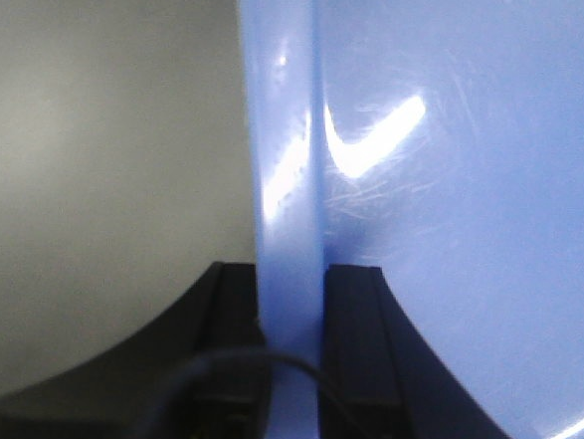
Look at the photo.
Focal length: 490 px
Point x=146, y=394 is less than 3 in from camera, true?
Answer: Yep
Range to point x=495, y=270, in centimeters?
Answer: I'd say 16.6 cm.
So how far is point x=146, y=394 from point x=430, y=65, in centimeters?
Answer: roughly 12.5 cm
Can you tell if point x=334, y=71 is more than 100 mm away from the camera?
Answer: Yep
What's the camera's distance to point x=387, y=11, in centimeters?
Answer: 14.8 cm, roughly.
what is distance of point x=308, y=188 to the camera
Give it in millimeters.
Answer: Close to 93 mm.
